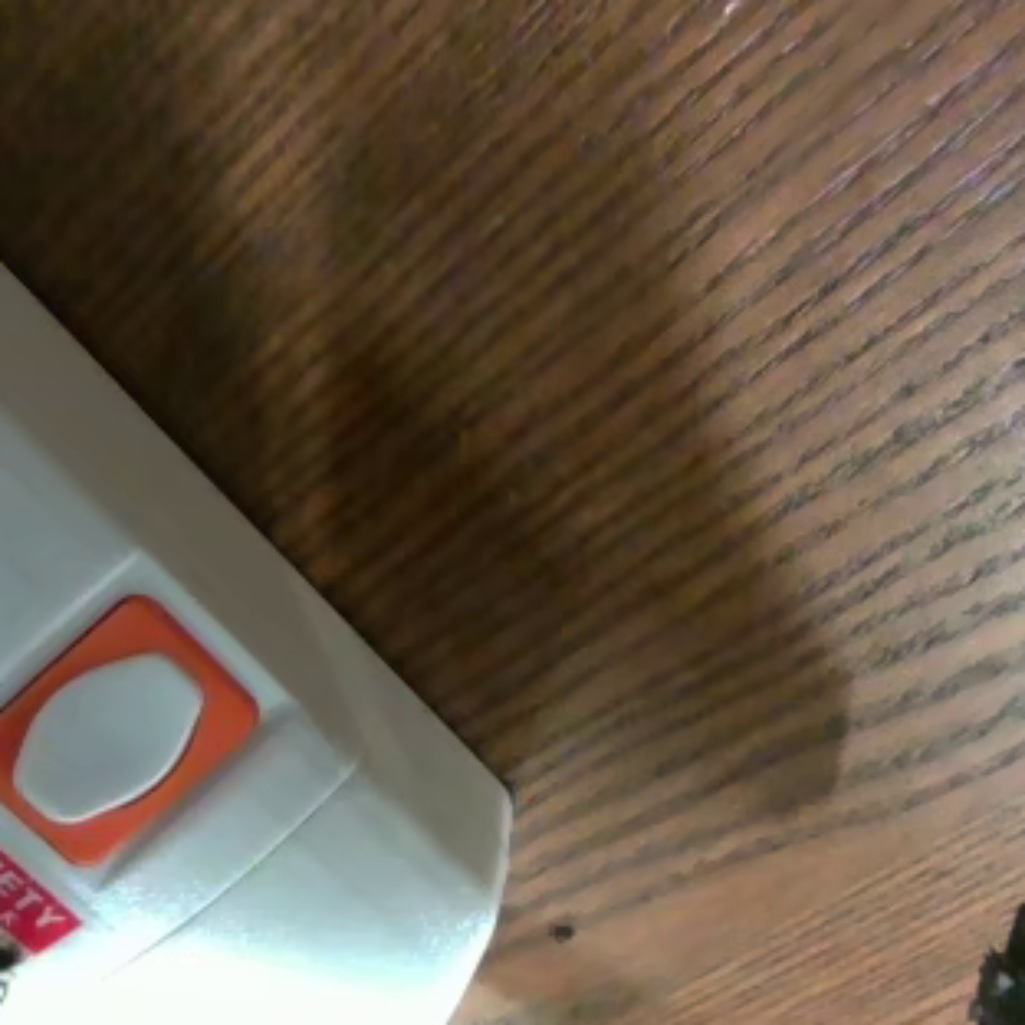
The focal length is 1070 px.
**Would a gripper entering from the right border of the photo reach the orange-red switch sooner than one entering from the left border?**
No

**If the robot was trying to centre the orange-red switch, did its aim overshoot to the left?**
No

